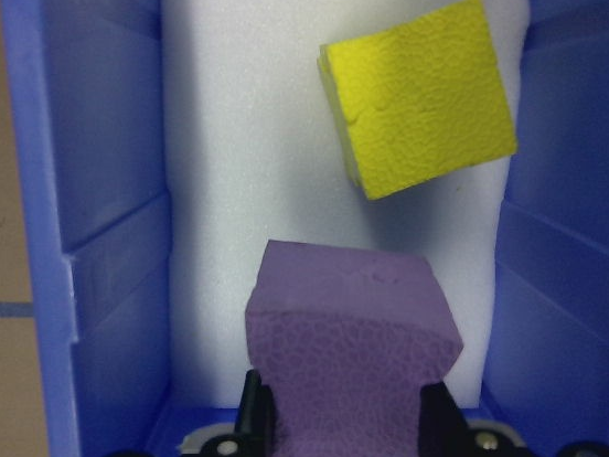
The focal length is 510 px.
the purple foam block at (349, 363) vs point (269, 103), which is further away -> Farther: point (269, 103)
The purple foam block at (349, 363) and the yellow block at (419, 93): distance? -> Just about 10.4 cm.
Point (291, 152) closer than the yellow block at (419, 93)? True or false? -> False
